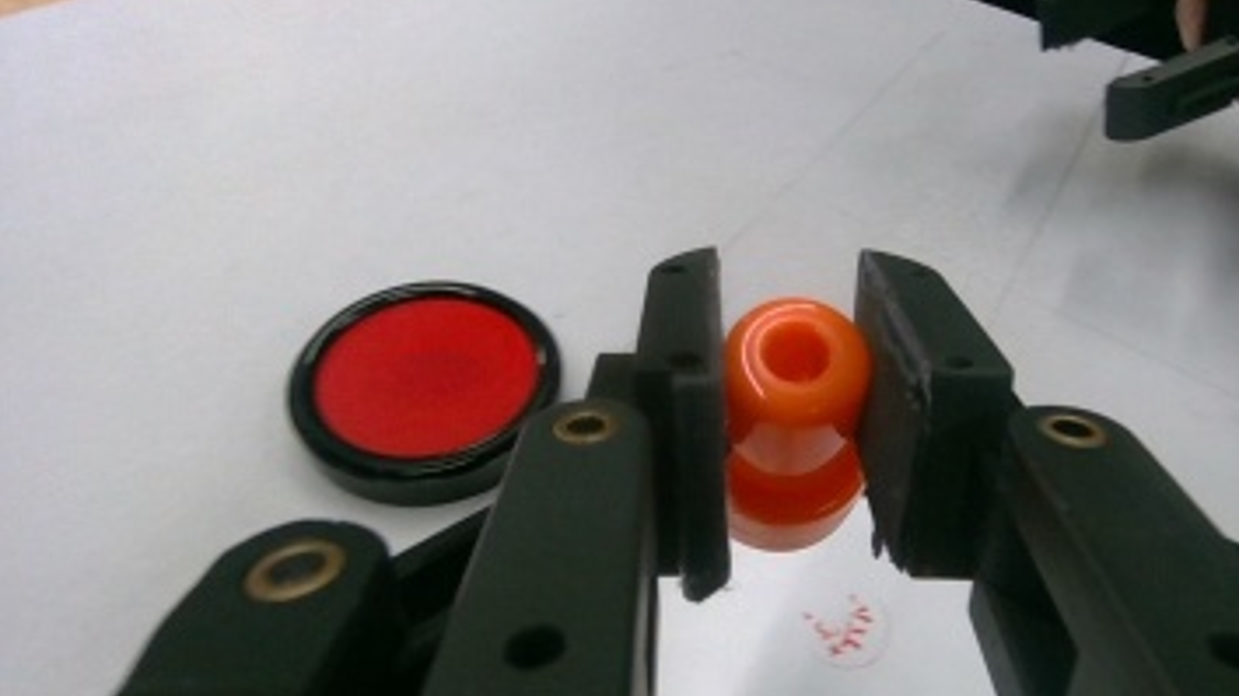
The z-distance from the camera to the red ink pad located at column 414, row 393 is 19.5 cm.
